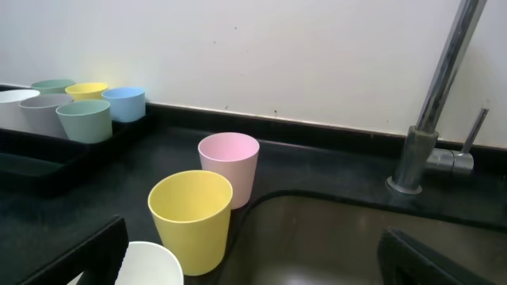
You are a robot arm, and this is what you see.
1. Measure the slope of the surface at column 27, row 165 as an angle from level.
7°
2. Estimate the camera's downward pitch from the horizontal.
28°
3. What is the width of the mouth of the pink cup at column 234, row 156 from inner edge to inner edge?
2.6 in
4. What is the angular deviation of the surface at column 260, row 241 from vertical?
88°
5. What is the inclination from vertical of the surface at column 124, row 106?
5°
